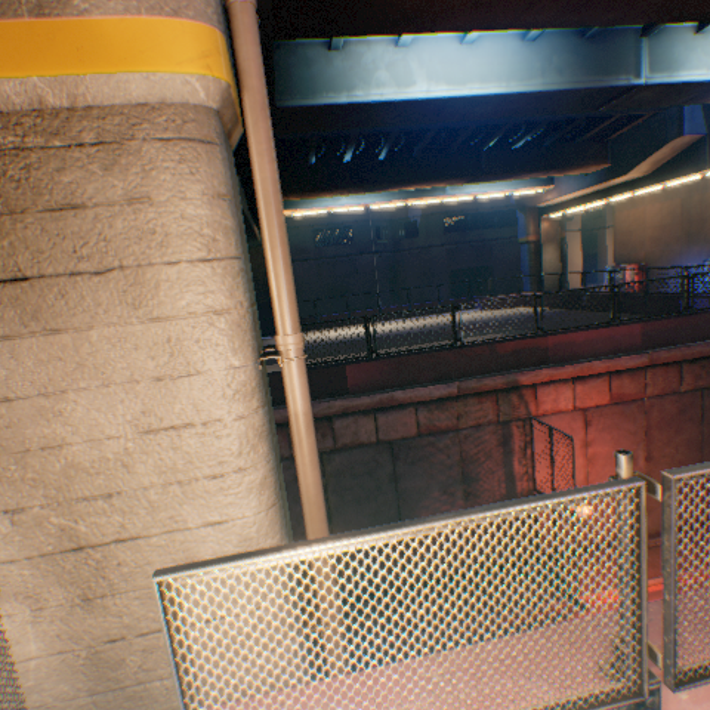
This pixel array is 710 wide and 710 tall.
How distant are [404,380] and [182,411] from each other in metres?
10.2

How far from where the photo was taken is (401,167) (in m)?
23.8

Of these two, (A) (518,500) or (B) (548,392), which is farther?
(B) (548,392)

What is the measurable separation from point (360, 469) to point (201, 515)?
32.9ft

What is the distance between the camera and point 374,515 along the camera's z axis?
1361cm

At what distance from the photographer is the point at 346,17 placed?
27.6ft

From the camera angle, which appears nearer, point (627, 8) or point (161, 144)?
point (161, 144)

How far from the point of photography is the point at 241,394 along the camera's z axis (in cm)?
359

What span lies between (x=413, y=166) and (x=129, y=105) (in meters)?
22.6

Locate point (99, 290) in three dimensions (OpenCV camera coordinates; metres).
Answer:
(-1.74, -0.44, 3.29)

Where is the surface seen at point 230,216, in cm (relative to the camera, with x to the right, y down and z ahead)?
(-91, -100, 350)

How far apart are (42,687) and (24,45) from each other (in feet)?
14.7

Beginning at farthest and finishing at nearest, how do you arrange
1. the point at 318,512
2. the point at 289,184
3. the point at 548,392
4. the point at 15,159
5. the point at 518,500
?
1. the point at 289,184
2. the point at 548,392
3. the point at 318,512
4. the point at 15,159
5. the point at 518,500

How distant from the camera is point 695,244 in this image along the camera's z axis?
28110mm

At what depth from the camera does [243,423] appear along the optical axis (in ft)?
11.8

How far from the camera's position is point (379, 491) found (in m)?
13.5

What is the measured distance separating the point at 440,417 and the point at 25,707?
1105cm

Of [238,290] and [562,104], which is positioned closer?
[238,290]

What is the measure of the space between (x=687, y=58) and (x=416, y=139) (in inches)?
436

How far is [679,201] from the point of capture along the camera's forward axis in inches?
1138

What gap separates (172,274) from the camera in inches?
132

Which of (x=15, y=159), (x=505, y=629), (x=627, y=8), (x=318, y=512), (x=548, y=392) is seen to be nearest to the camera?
(x=15, y=159)

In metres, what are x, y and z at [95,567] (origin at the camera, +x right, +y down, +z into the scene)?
(-1.93, 1.59, 3.54)
